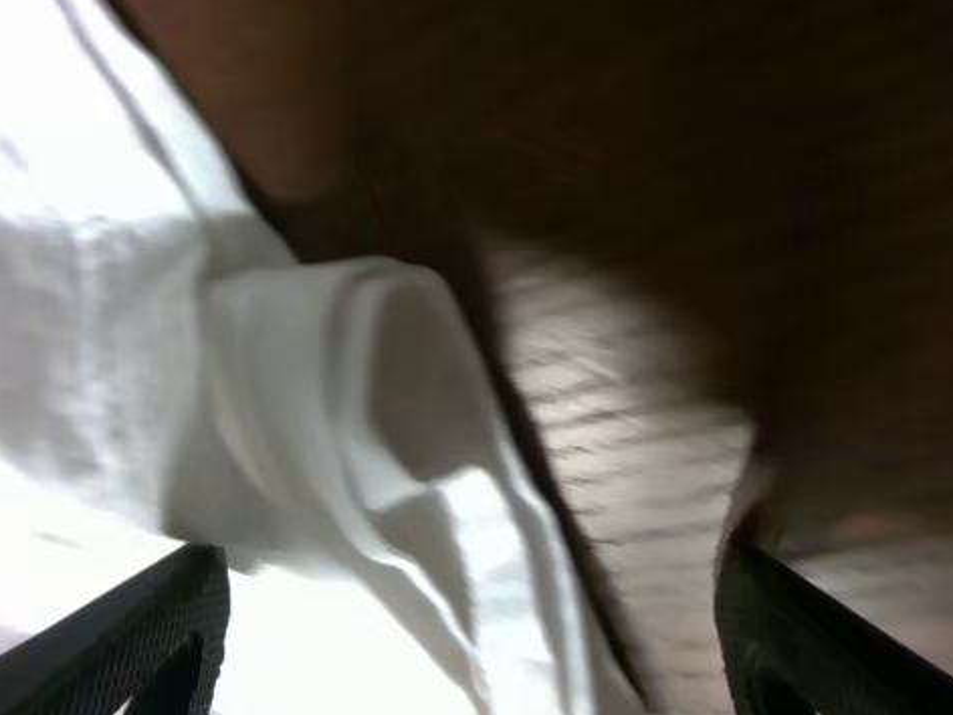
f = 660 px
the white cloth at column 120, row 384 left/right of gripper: left
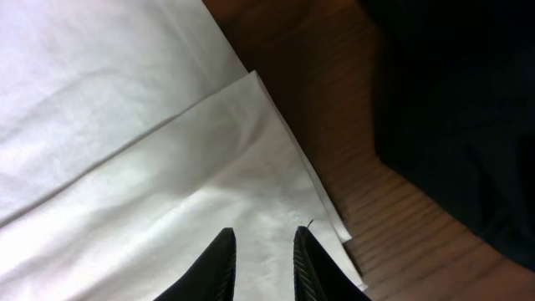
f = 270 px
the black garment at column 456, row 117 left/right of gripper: right
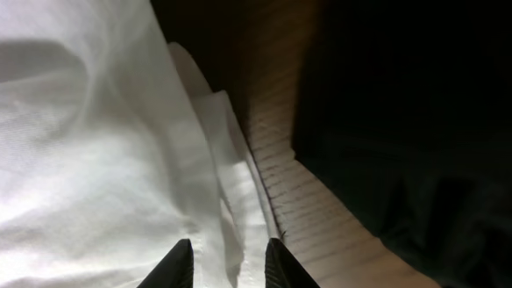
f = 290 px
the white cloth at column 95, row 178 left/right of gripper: left
